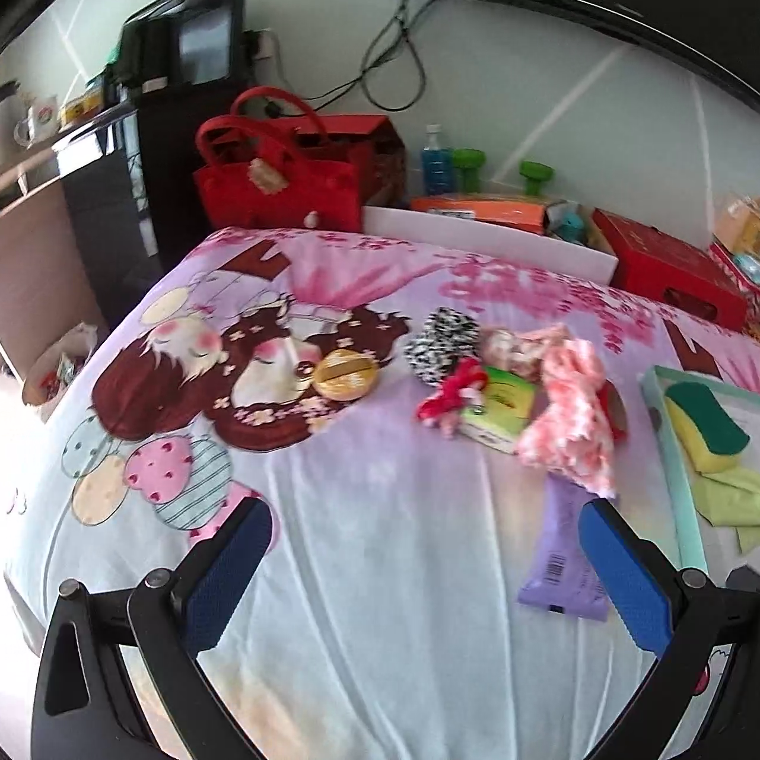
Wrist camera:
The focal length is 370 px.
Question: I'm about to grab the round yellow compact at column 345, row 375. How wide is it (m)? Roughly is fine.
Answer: Probably around 0.05m.

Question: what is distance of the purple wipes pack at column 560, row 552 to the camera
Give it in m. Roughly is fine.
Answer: Approximately 0.20m.

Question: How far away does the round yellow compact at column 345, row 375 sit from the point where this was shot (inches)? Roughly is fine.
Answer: Approximately 11in.

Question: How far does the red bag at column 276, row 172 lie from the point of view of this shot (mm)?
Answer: The camera is 436mm from the red bag at column 276, row 172.

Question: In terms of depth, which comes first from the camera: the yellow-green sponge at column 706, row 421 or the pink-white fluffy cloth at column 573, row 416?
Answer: Closer: the pink-white fluffy cloth

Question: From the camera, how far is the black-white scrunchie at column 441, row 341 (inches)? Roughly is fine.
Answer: Around 11in.

